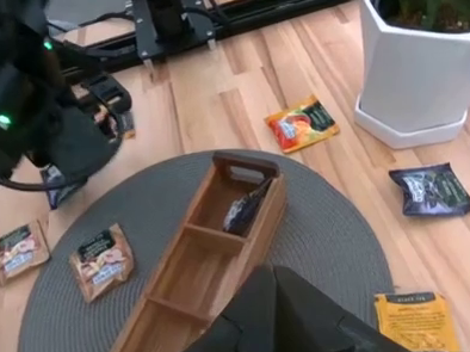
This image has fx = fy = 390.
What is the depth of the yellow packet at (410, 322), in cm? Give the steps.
Real size ≈ 6.1 cm
Endpoints: (378, 322), (452, 322)
Size in pixels = 452 - 378 = 74 px
Distance from the camera = focal length * real size / size in pixels = 390 * 6.1 / 74 = 32.1 cm
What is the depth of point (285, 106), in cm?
51.4
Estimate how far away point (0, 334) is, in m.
0.400
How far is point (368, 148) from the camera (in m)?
0.448
